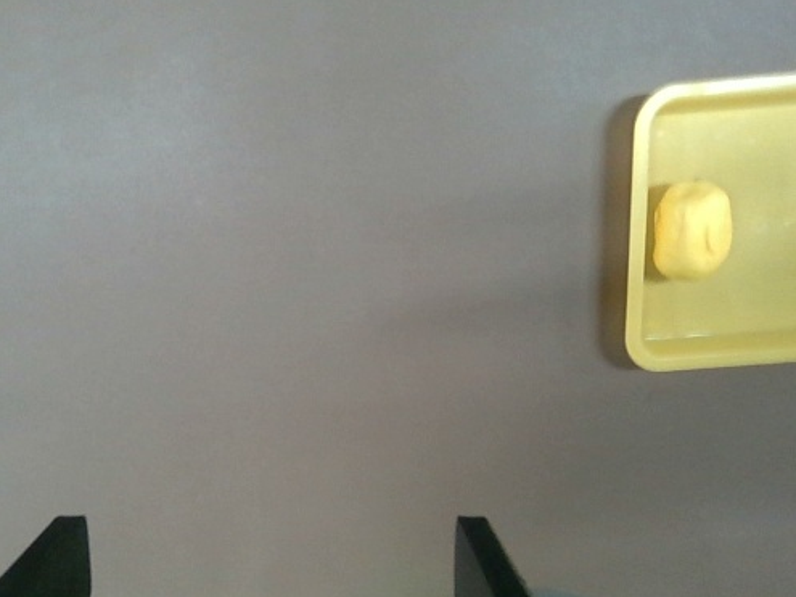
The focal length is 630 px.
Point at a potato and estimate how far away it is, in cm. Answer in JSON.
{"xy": [690, 229], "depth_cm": 54.4}
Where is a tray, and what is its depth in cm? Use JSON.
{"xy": [716, 353], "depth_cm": 59.1}
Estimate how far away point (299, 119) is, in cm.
57.2
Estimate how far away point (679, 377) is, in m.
0.615
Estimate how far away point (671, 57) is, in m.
0.548
